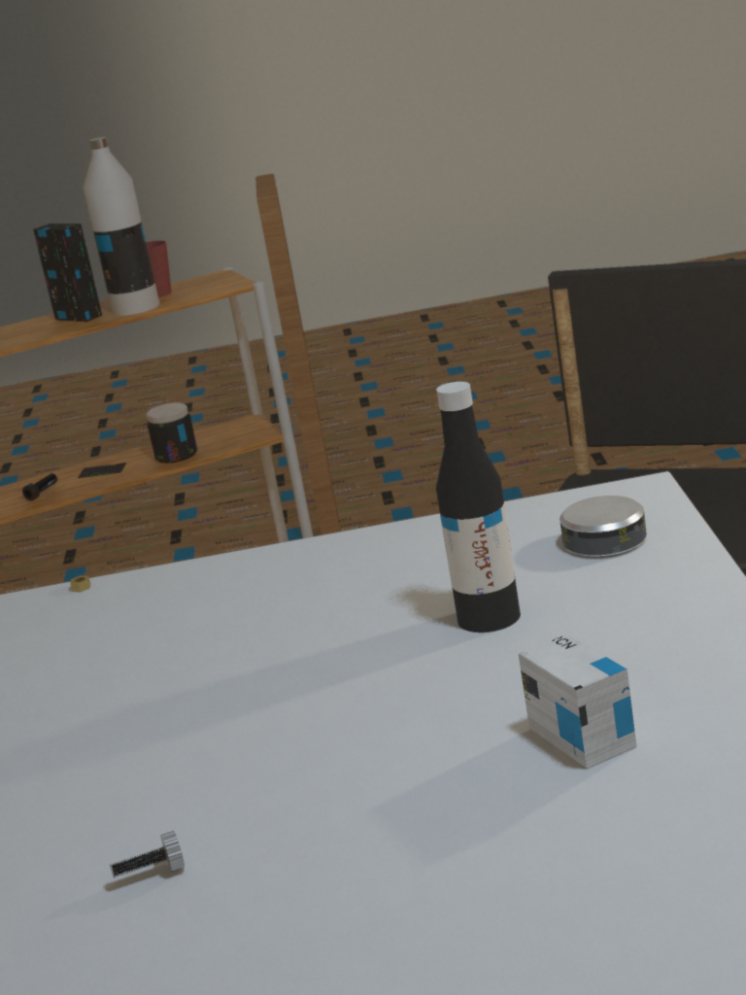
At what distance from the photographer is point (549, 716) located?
130.5 cm

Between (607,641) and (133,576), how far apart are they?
573 millimetres

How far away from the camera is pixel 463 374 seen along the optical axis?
533.8 cm

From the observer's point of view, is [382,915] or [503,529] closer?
[382,915]

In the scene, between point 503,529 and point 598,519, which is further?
point 598,519

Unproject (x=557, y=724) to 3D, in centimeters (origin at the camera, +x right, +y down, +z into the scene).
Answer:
(14.5, 17.9, 129.7)

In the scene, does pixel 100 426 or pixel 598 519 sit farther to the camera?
pixel 100 426

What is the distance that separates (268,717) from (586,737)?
30.9 cm

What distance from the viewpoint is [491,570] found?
4.922ft

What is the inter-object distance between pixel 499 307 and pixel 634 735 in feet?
15.817

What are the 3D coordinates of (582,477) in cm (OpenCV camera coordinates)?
(39.4, -3.7, 308.6)

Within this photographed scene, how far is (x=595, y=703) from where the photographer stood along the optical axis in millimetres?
1262

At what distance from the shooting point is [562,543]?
1.667 m

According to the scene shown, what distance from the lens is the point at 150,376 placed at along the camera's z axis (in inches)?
233.85

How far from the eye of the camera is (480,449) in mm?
1479

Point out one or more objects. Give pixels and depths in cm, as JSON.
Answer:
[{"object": "can", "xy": [603, 527], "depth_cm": 161.9}, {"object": "nut", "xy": [81, 583], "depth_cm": 177.1}]

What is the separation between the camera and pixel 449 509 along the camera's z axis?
1.486 metres

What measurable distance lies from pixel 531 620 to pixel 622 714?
0.263 meters
